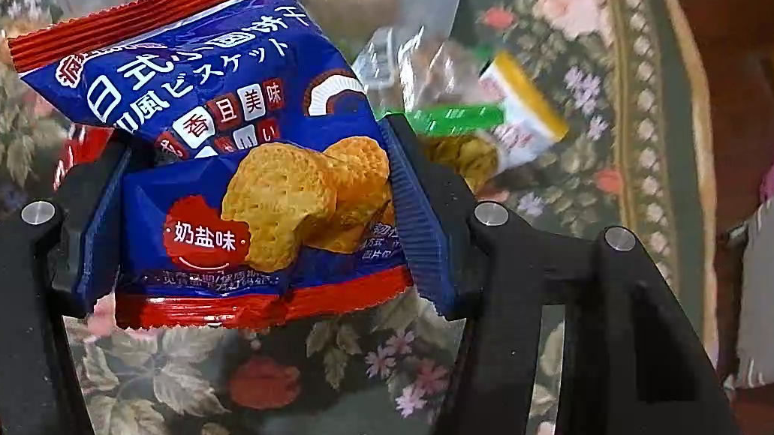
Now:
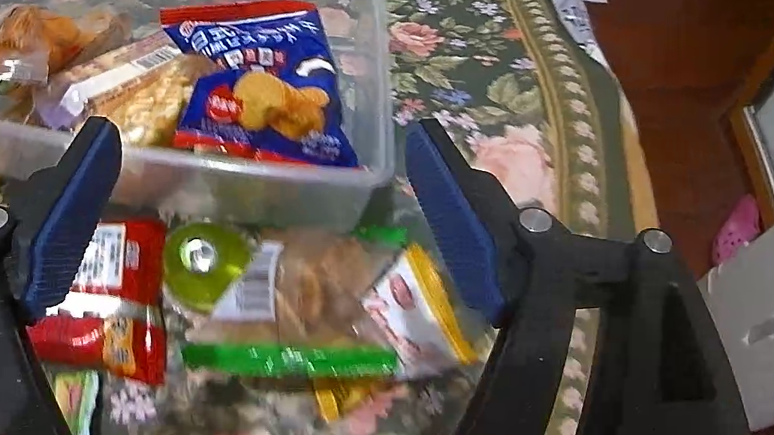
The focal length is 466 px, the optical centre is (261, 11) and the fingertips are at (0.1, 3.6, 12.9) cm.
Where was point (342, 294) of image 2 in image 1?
[451, 75]
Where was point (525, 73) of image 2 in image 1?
out of view
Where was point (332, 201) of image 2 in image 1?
out of view
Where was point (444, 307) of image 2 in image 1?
[534, 98]
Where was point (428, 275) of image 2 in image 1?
[515, 76]
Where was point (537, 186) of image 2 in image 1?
[594, 19]
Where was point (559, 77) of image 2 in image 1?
out of view
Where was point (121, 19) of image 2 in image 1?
out of view
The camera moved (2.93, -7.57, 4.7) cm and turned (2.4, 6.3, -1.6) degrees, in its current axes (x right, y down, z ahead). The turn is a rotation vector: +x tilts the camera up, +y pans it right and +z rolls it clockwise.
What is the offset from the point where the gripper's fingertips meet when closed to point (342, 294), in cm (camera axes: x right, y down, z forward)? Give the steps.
Same point in image 1: (451, 75)
Lens distortion: too large to triangulate
Depth ≈ 15.9 cm
Right of the camera ≈ 3.3 cm
Down from the camera ≈ 11.3 cm
From the fingertips = (right, down, depth) - fingertips = (3.3, 11.3, 15.9) - (0.1, 3.6, 12.9) = (3.2, 7.7, 3.0) cm
Between the fingers? no
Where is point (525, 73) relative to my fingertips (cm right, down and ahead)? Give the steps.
Same point in image 1: out of view, so can't triangulate
Depth ≈ 28.7 cm
Right of the camera ≈ 18.6 cm
Down from the camera ≈ 4.4 cm
From the fingertips = (right, down, depth) - fingertips = (18.6, 4.4, 28.7) - (0.1, 3.6, 12.9) = (18.5, 0.8, 15.8) cm
Between the fingers? no
